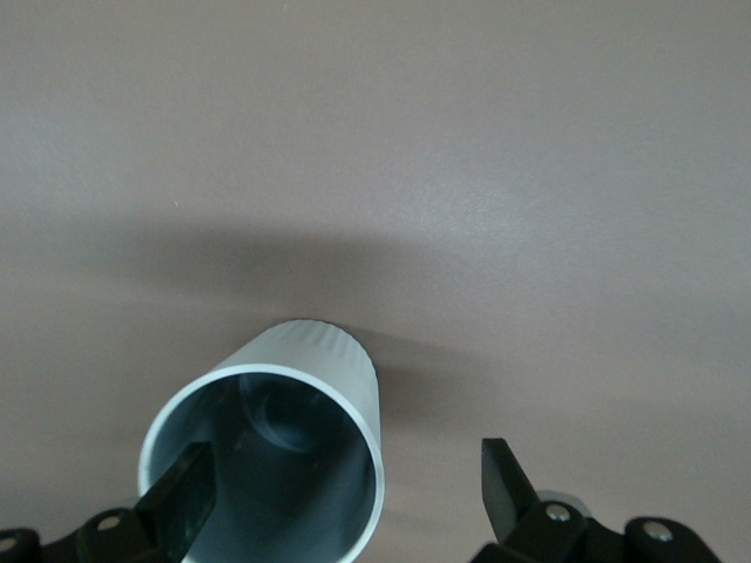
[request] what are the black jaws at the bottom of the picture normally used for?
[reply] they're used for grabbing and holding objects.
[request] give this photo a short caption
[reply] gripper reaching for an open container
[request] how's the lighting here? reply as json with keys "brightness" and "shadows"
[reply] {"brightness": "dim", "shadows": "soft"}
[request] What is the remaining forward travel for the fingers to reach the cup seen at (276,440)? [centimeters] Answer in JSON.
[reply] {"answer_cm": 5.9}
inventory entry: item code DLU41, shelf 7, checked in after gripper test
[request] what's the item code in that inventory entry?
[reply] the item code is DLU41.
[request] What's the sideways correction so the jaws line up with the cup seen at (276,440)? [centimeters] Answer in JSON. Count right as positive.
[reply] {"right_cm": -3.9}
